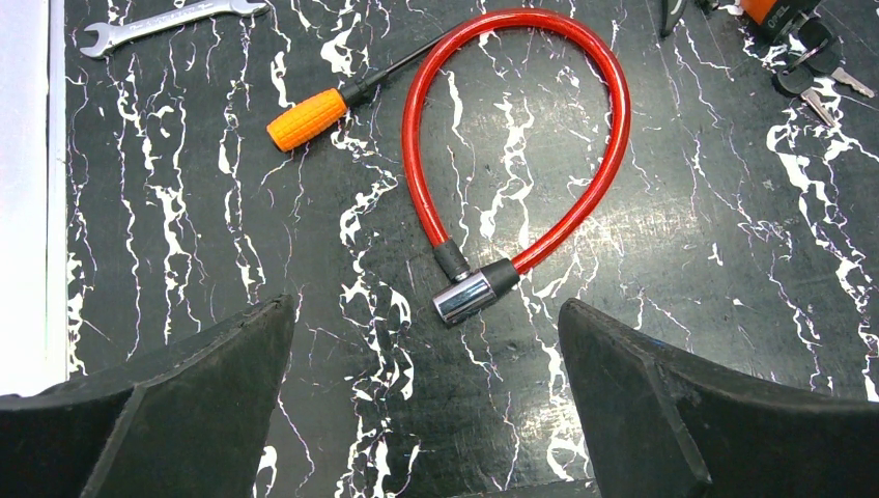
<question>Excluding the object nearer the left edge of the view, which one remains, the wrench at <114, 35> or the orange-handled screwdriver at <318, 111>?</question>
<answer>The orange-handled screwdriver.</answer>
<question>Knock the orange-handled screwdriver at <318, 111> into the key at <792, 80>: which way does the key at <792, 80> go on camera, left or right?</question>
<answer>Right.</answer>
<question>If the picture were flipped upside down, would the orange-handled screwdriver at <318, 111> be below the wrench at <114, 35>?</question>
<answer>No.</answer>
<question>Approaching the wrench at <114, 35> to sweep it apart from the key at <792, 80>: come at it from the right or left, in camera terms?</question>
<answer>Right.</answer>
